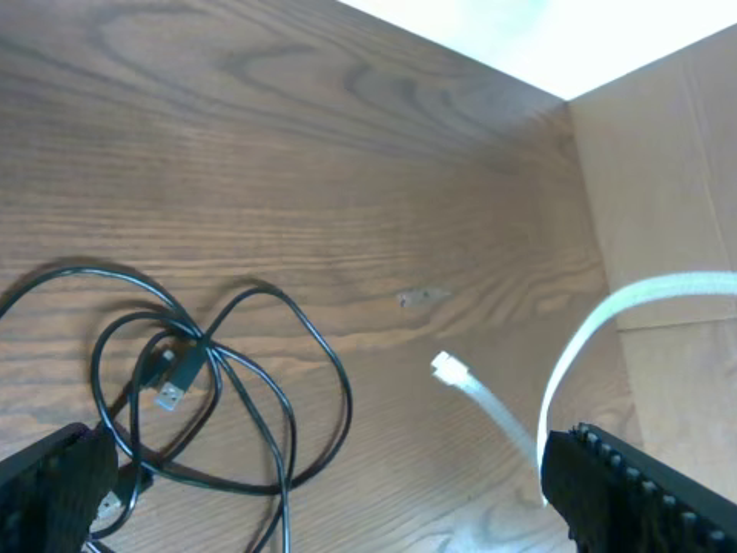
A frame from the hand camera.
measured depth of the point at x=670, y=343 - 0.815 m.
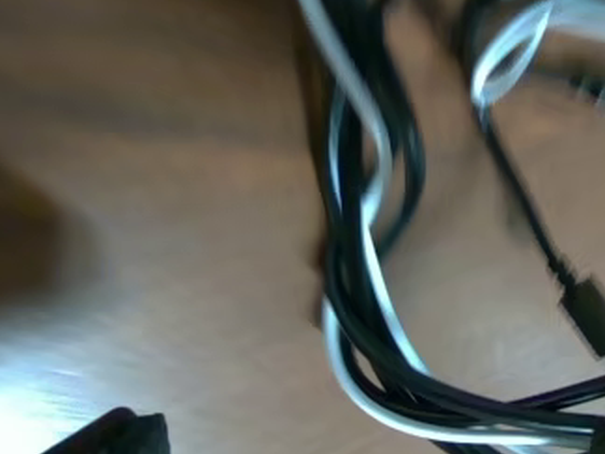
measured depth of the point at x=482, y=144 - 0.174 m.
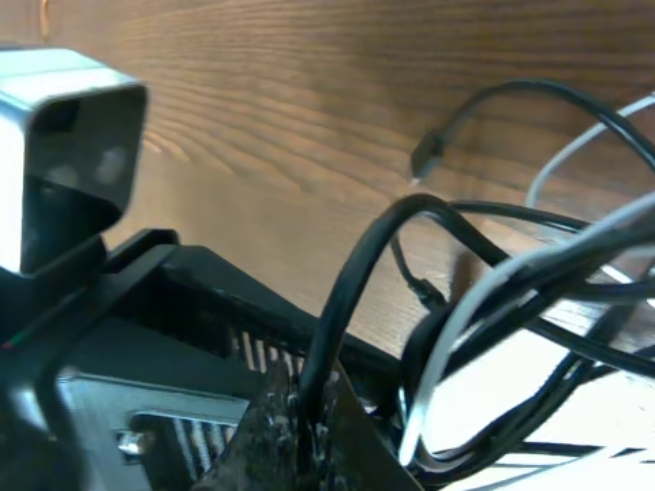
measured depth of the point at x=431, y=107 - 0.245 m.
